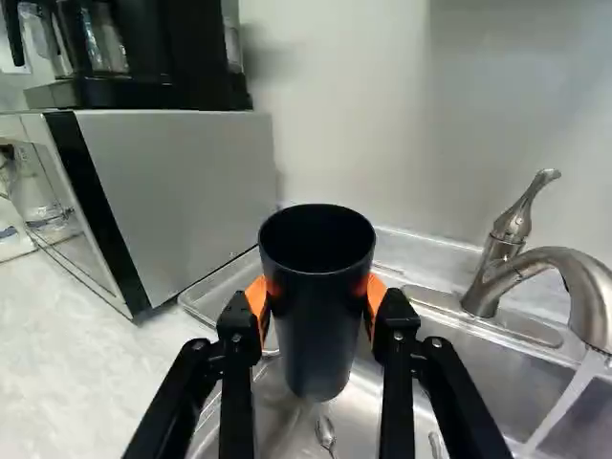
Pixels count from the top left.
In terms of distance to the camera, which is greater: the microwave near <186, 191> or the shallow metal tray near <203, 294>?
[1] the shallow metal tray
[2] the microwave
1
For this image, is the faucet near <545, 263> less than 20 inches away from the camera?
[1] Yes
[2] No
1
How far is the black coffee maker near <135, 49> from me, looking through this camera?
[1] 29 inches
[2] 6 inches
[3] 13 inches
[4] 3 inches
3
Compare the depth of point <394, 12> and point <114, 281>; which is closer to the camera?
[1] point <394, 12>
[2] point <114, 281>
2
